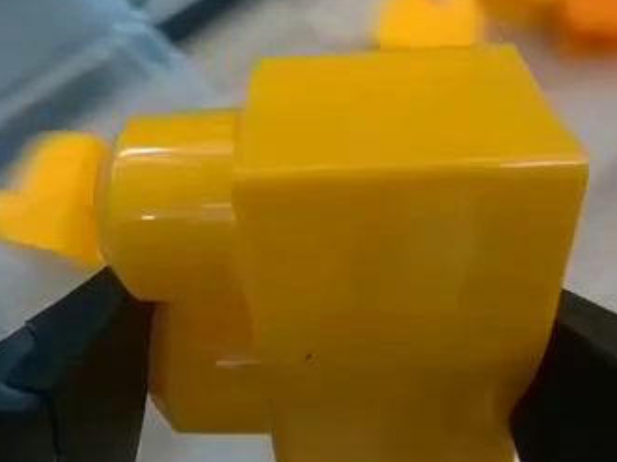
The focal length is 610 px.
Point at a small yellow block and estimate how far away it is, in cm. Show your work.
Pixel: (40, 215)
Endpoints: (39, 248), (45, 136)
Apparent size = sqrt((45 - 39)^2 + (248 - 136)^2) = 112 px
Physical size ≈ 6.0 cm
Depth = focal length * physical size / apparent size = 610 * 6.0 / 112 = 32.7 cm
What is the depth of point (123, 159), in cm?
8.3
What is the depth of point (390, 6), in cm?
37.0
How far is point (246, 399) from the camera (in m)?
0.092
